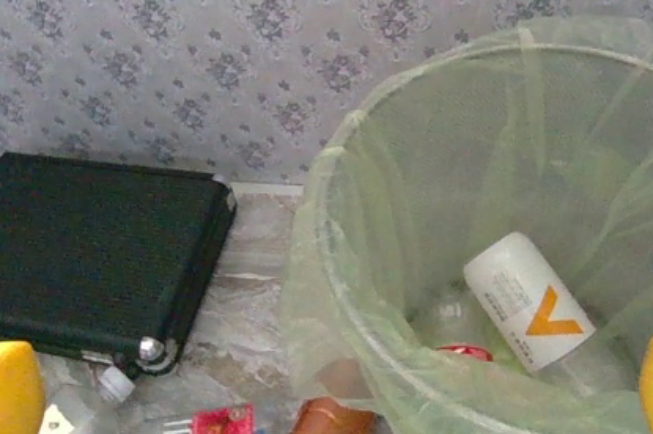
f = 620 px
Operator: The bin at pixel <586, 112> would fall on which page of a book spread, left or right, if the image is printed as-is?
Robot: Right.
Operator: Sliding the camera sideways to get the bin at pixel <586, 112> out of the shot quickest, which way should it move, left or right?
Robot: Left.
